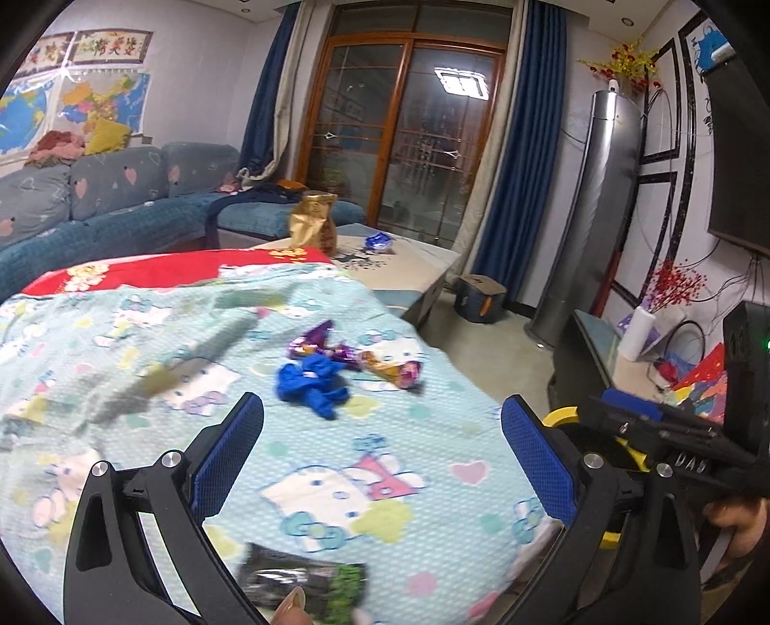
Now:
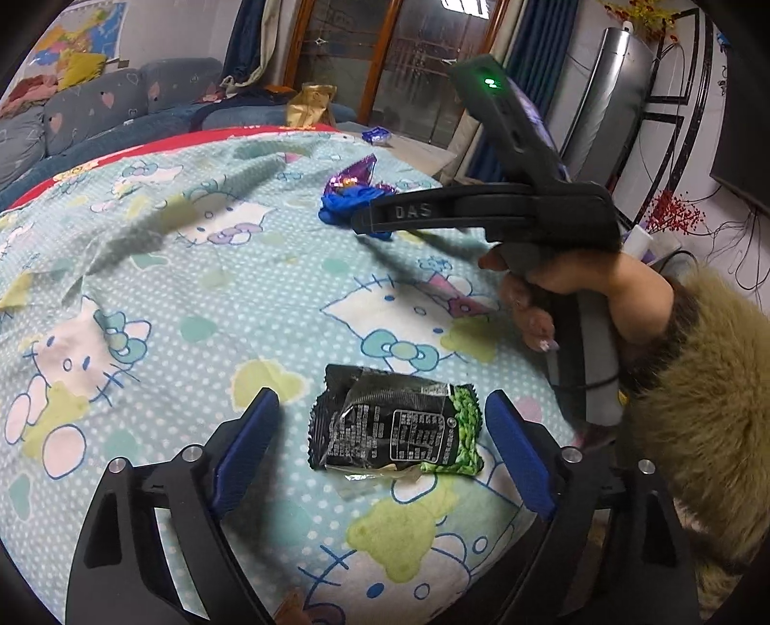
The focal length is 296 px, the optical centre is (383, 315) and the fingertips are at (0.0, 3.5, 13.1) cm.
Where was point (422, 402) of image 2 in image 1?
[309, 579]
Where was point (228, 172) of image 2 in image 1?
[202, 337]
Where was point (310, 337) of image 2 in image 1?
[246, 514]
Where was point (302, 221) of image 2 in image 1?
[261, 395]
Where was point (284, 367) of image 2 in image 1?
[225, 533]
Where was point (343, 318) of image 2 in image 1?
[274, 500]
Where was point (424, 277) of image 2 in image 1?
[355, 458]
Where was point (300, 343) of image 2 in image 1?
[239, 517]
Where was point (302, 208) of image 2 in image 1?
[264, 376]
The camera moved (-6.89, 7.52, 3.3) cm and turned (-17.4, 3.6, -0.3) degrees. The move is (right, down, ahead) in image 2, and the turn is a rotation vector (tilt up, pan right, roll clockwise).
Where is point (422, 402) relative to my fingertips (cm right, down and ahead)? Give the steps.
In image 1: (309, 579)
Lens distortion: too large to triangulate
Depth ≈ 12.0 cm
Right of the camera = (x − centre x) × depth / focal length = (422 − 383) × 12.0 / 296 = 1.6 cm
Down from the camera = (y − centre y) × depth / focal length = (402 − 315) × 12.0 / 296 = 3.5 cm
From the fingertips = (right, down, depth) − fingertips = (1.6, 3.5, 12.0) − (0.0, 3.5, 13.1) = (1.6, 0.0, -1.1) cm
Is that point where the fingertips would close? yes
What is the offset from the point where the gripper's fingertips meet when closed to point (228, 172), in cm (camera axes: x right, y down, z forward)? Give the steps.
In image 1: (202, 337)
Lens distortion: too large to triangulate
Depth ≈ 22.8 cm
Right of the camera ≈ -14.6 cm
Down from the camera ≈ -13.5 cm
From the fingertips = (right, down, depth) − fingertips = (-14.6, -13.5, 22.8) − (0.0, 3.5, 13.1) = (-14.6, -17.0, 9.7) cm
Is that point where the fingertips would close? no
